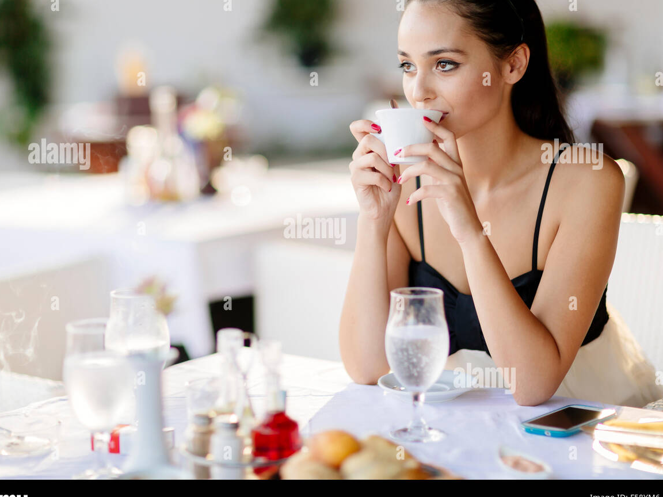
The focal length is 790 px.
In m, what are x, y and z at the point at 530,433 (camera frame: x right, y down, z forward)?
(0.26, 0.25, 1.05)

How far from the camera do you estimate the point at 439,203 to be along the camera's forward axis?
1.30m

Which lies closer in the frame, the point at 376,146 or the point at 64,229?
the point at 376,146

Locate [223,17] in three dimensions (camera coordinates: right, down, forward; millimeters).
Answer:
(-1539, -3276, 11228)

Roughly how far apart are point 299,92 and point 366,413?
34.7 ft

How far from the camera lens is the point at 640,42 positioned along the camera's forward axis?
10394 mm

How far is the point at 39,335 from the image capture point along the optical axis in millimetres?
2056

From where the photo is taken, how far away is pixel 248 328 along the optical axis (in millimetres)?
2865

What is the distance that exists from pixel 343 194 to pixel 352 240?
266mm

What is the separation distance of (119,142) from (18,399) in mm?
5603

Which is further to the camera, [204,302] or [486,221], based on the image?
[204,302]

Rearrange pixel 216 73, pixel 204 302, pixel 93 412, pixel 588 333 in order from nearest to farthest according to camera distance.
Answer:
pixel 93 412 < pixel 588 333 < pixel 204 302 < pixel 216 73

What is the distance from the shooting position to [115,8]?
10262 mm

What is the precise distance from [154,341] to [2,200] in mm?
2454

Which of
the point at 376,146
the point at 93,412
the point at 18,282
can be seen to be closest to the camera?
the point at 93,412

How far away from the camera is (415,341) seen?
100cm

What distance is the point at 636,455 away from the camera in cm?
97

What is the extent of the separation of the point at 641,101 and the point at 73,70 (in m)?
6.72

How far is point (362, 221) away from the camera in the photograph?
1529 millimetres

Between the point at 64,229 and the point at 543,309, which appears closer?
the point at 543,309

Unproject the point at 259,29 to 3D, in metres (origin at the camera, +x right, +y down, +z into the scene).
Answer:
(-1.00, -3.04, 11.02)

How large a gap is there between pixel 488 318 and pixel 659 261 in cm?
90

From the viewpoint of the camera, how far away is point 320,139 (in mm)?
11499
